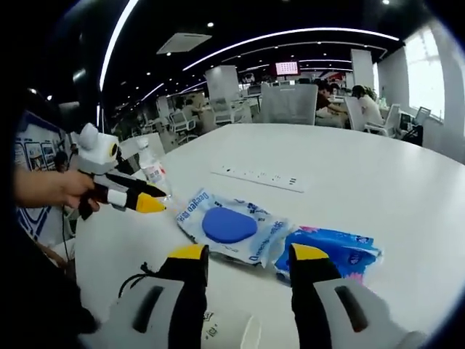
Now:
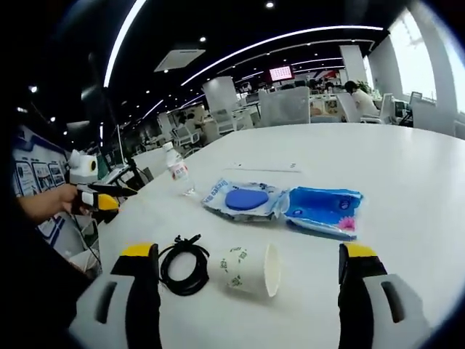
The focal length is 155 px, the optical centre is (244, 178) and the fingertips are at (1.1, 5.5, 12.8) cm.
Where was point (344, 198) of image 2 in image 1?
[355, 252]
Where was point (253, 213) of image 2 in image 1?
[235, 254]
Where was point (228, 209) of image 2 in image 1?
[205, 238]
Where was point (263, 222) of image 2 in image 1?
[246, 266]
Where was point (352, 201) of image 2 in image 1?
[364, 257]
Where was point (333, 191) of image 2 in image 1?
[343, 239]
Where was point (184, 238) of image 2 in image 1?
[151, 267]
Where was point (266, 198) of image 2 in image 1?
[254, 230]
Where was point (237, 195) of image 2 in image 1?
[218, 218]
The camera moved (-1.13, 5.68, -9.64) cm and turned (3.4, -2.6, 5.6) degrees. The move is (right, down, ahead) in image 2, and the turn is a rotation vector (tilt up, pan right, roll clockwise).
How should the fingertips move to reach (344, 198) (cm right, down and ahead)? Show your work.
In image 1: (355, 252)
Lens distortion: too large to triangulate
Depth ≈ 22.4 cm
Right of the camera ≈ 17.0 cm
Down from the camera ≈ 3.6 cm
Offset = (right, down, depth) - fingertips = (17.0, 3.6, 22.4) - (1.1, 5.5, 12.8) = (15.9, -1.9, 9.6) cm
Between the fingers? no
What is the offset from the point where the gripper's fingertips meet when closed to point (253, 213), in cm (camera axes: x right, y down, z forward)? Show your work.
In image 1: (235, 254)
Lens distortion: too large to triangulate
Depth ≈ 30.3 cm
Right of the camera ≈ 1.9 cm
Down from the camera ≈ 7.1 cm
Offset = (right, down, depth) - fingertips = (1.9, 7.1, 30.3) - (1.1, 5.5, 12.8) = (0.8, 1.6, 17.5) cm
Between the fingers? no
